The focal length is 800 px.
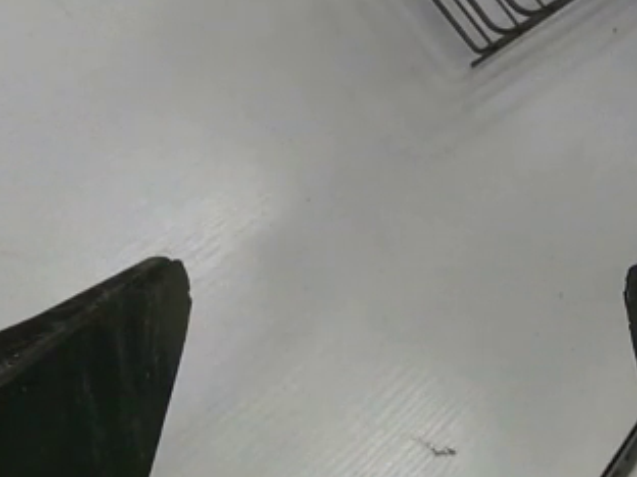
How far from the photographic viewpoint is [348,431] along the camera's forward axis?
36.8 centimetres

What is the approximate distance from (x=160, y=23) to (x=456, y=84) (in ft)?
0.554

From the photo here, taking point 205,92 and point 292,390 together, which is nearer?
point 292,390

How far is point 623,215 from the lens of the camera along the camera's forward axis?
0.472 metres

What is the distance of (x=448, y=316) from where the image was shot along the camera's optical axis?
40.6 cm

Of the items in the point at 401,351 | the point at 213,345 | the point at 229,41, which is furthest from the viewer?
the point at 229,41

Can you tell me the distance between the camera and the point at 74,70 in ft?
1.251

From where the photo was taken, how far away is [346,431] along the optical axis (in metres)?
0.368

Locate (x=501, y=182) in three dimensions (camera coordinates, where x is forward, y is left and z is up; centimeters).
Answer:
(44.8, -10.5, 3.2)

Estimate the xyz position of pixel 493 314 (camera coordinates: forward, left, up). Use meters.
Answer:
(0.415, -0.092, -0.040)

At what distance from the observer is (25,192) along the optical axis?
1.167 feet

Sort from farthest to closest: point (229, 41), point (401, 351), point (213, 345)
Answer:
1. point (229, 41)
2. point (401, 351)
3. point (213, 345)

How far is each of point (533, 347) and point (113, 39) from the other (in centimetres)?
26.2

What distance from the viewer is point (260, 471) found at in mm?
350

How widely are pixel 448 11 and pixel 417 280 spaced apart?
17.8 centimetres

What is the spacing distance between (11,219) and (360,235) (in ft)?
0.514

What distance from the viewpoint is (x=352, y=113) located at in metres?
0.427

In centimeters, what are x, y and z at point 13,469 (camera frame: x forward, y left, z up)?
(9.8, 3.4, -2.6)

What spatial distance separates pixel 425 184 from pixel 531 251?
0.072 metres

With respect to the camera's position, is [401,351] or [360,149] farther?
[360,149]

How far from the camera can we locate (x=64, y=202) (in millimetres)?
359

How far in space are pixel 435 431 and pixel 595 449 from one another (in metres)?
0.095

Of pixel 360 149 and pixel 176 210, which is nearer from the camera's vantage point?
pixel 176 210
